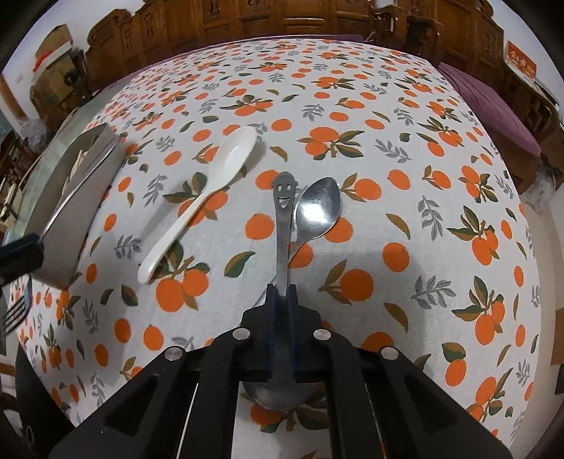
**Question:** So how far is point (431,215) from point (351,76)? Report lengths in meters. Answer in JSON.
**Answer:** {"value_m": 0.248}

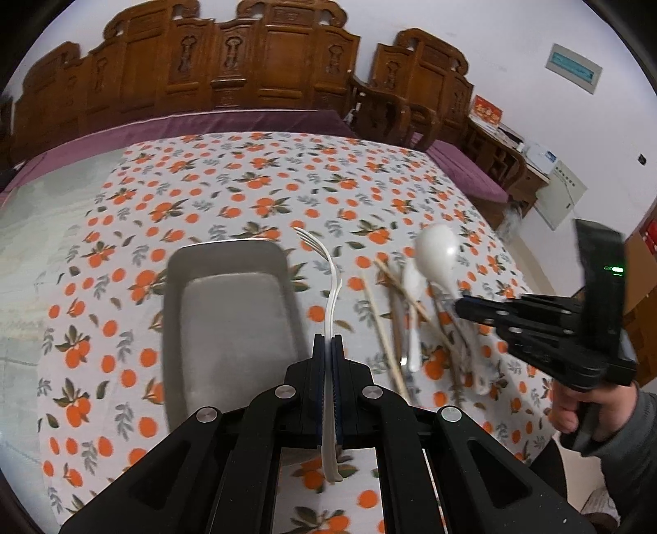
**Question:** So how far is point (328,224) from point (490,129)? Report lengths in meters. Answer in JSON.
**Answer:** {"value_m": 1.728}

